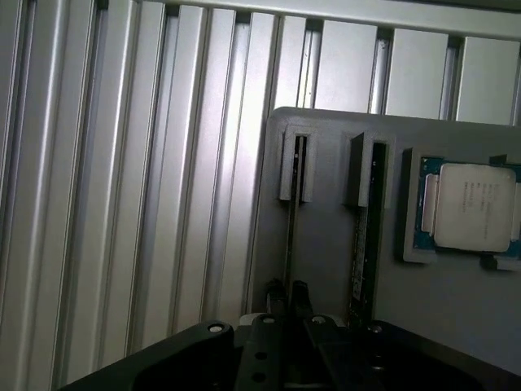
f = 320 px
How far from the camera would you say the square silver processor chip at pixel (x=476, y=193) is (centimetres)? ~15.4 centimetres.
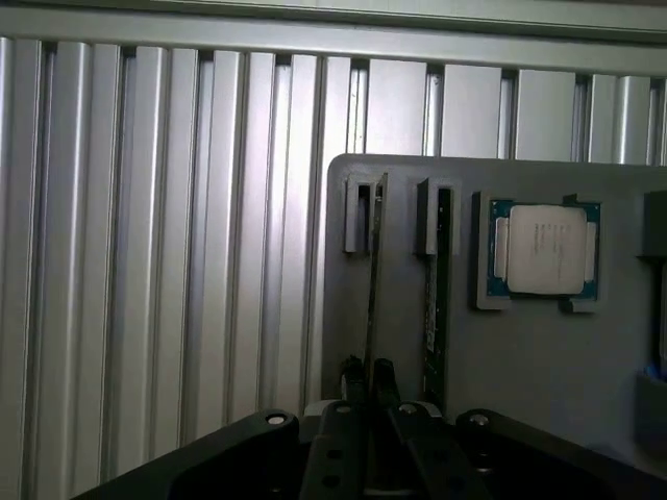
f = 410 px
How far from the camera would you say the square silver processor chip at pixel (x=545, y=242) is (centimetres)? ~18.6 centimetres.
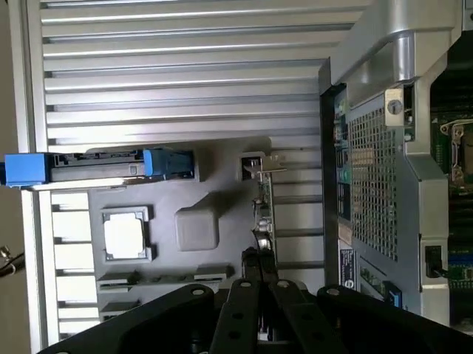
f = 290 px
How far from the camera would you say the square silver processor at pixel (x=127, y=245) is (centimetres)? ~32.3 centimetres.
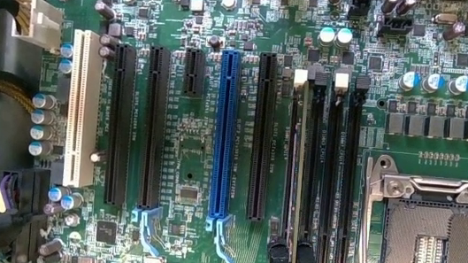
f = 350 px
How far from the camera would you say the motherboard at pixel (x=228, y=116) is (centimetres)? ~19.0 centimetres.
